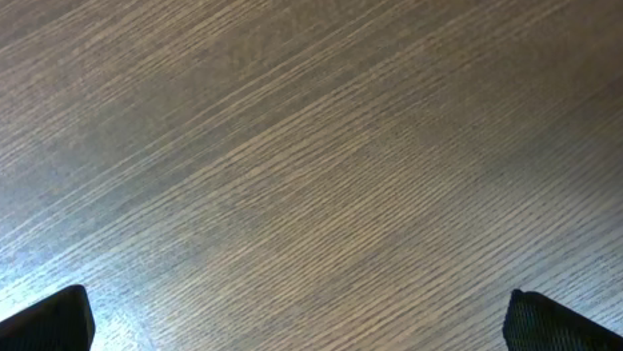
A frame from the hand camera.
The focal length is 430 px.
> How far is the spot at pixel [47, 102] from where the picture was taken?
249 mm
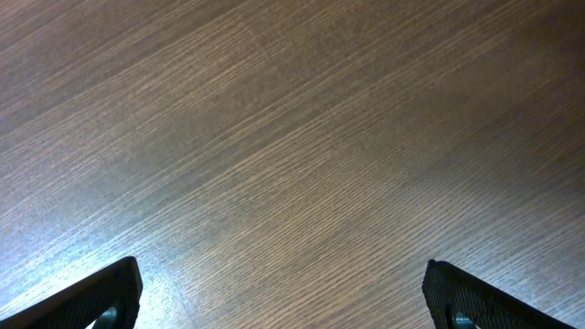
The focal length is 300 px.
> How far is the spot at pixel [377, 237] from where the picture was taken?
236 mm
